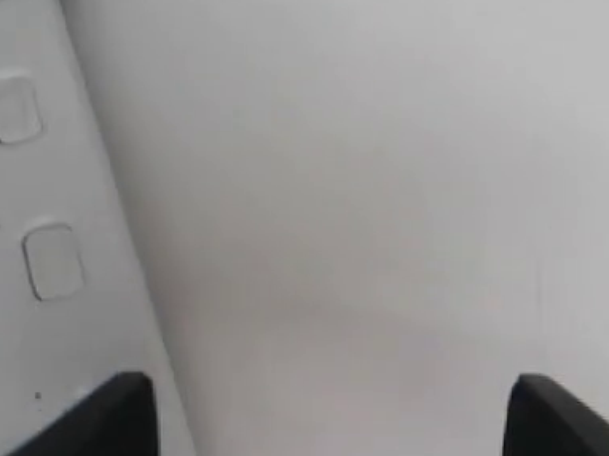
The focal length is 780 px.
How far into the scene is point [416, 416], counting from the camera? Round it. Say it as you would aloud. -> Nineteen centimetres.
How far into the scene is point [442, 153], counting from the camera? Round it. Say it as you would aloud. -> Twenty-two centimetres.
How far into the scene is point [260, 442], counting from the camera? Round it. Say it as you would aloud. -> Nineteen centimetres.
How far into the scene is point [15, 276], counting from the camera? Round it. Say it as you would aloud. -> Eighteen centimetres.
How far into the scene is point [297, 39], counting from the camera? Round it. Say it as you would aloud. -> Twenty-three centimetres.
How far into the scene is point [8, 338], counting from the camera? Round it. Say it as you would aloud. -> Seventeen centimetres.
